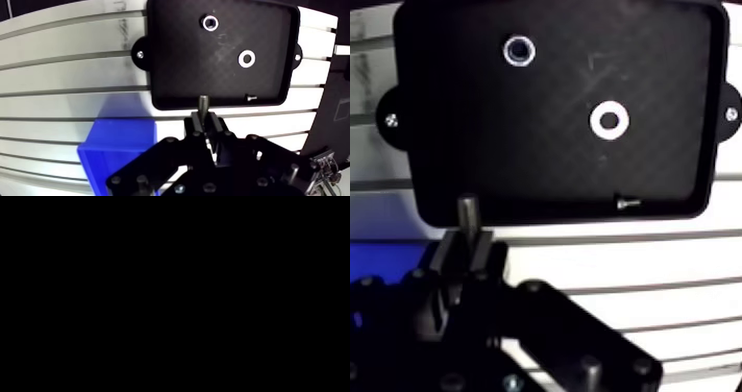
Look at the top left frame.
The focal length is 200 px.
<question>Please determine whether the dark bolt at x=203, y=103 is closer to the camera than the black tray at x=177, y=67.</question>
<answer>yes</answer>
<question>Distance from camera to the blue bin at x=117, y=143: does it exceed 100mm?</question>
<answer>yes</answer>
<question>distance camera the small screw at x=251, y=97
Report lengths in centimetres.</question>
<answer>27.0cm</answer>
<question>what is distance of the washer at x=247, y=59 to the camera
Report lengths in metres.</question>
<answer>0.247m</answer>
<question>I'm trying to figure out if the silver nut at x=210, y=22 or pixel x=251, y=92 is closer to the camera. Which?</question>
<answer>the silver nut at x=210, y=22</answer>
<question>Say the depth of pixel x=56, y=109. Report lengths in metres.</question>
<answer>0.282m</answer>
